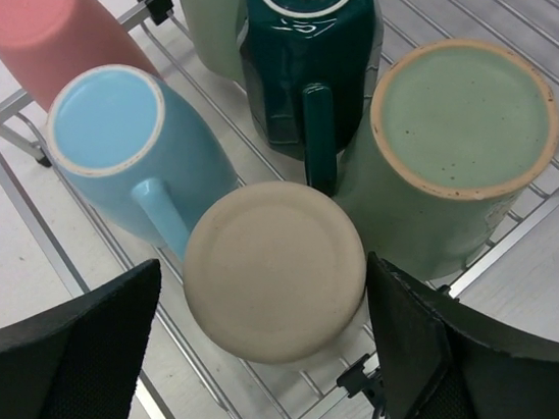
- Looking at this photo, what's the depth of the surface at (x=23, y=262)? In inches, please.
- ~13.0 inches
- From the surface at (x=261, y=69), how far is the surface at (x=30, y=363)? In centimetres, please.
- ~16.9 centimetres
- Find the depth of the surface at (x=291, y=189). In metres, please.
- ~0.136 metres
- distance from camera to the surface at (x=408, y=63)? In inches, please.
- ~6.5 inches
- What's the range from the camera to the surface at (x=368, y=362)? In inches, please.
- ~8.2 inches
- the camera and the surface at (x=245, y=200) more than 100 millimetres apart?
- Yes
